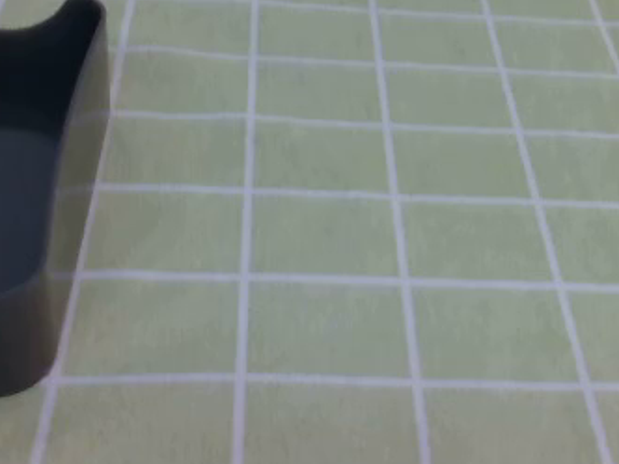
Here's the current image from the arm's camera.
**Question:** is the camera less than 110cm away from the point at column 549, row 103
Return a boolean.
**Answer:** true

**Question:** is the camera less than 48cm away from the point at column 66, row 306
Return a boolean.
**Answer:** true

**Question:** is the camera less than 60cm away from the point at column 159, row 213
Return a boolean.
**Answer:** true

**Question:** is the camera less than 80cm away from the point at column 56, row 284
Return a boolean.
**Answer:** true

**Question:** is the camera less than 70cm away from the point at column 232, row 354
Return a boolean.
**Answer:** true

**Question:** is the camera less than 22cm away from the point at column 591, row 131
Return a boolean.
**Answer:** false

